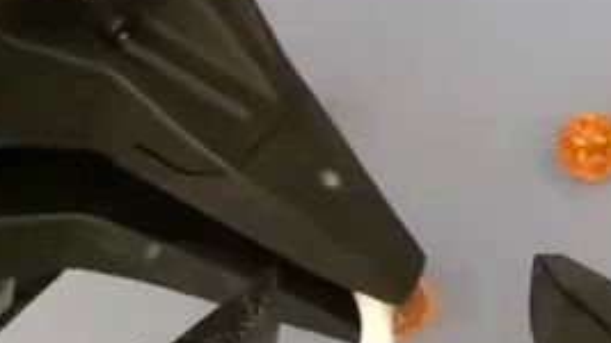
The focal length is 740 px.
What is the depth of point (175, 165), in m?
0.111
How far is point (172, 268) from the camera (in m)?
0.126
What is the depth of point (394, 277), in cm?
11.8
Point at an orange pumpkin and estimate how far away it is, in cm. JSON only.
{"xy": [589, 145], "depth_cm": 24.9}
